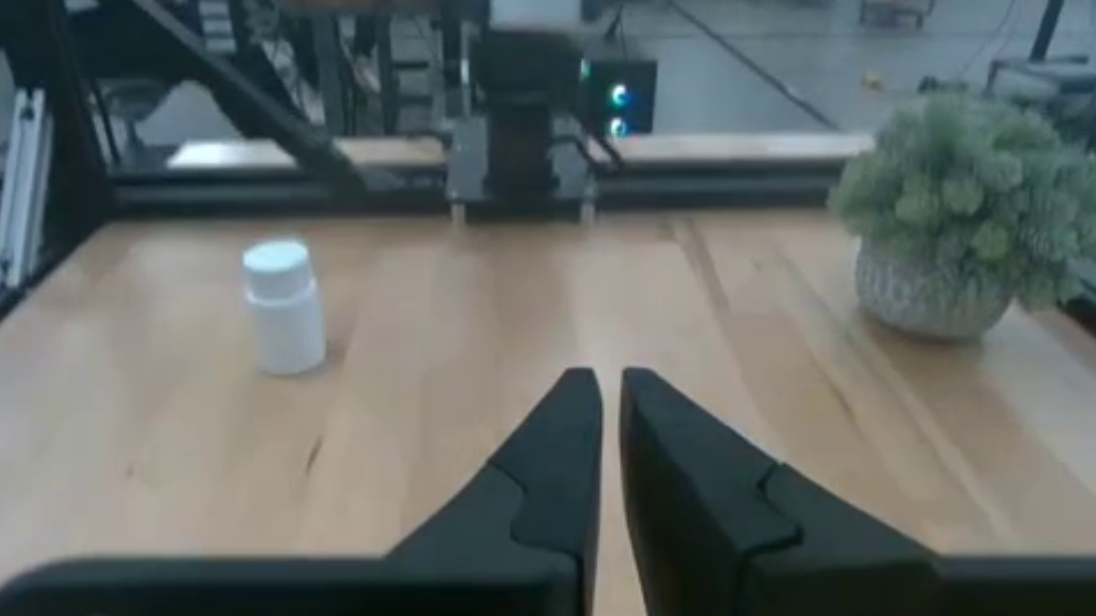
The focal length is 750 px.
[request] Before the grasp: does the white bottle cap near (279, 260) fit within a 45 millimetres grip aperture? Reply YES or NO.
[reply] YES
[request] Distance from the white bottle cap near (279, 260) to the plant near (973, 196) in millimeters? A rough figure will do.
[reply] 377 millimetres
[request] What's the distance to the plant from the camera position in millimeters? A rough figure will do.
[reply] 398 millimetres
